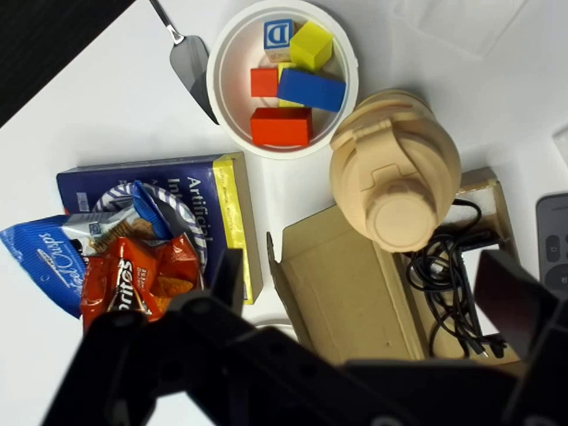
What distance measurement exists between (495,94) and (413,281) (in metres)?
0.223

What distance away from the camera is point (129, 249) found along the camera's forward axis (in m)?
0.453

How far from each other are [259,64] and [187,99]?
10.3cm

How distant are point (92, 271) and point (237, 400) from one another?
395mm

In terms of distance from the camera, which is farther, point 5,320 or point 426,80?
point 5,320

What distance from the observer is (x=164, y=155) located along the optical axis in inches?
21.51

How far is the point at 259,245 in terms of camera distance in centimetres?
55.8

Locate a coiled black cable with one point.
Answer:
(441, 278)

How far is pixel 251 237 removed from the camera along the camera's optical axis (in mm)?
539

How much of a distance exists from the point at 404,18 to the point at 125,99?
33.5 centimetres

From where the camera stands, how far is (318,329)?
47.0 cm

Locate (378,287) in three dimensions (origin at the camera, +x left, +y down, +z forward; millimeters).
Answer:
(-105, 83, 482)

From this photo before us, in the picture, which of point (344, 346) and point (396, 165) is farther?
point (344, 346)

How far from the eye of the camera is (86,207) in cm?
54.3

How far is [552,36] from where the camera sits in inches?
16.45

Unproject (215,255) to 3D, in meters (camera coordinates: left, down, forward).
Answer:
(0.084, 0.052, 0.528)

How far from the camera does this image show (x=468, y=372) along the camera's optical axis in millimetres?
94

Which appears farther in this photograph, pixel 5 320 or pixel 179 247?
pixel 5 320
